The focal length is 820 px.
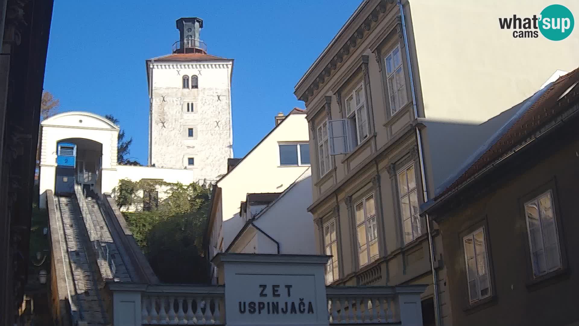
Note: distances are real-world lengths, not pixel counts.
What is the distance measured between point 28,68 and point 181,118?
216ft

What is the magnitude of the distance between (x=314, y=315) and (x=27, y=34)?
7.02 meters

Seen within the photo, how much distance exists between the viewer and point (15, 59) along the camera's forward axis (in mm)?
12992

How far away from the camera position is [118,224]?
3775cm

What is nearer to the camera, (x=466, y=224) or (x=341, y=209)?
(x=466, y=224)

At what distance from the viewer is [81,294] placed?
2467cm

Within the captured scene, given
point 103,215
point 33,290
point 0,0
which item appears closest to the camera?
point 0,0

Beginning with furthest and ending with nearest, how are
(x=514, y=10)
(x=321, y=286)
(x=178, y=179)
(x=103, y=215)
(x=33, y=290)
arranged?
(x=178, y=179) > (x=103, y=215) > (x=33, y=290) > (x=514, y=10) > (x=321, y=286)

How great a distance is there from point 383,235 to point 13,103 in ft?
33.3

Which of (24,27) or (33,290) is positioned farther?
(33,290)

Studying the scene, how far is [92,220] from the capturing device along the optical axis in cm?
4022

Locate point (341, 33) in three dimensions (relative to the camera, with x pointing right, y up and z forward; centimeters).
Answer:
(146, 363, 2303)

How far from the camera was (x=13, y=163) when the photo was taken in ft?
53.4

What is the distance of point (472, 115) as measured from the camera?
19312 mm

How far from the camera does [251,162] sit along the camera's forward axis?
1464 inches

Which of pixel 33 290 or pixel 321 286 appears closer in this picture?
pixel 321 286

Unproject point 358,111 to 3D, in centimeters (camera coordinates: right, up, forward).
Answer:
(191, 143, 2280)

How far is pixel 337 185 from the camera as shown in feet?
77.7

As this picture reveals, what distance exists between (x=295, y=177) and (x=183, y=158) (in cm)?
4046

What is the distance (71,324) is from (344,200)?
26.8ft

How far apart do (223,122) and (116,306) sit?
6597 centimetres

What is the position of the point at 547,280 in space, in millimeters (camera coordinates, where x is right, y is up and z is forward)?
(4420, -2007, 14055)

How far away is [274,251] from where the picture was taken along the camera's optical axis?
3006cm
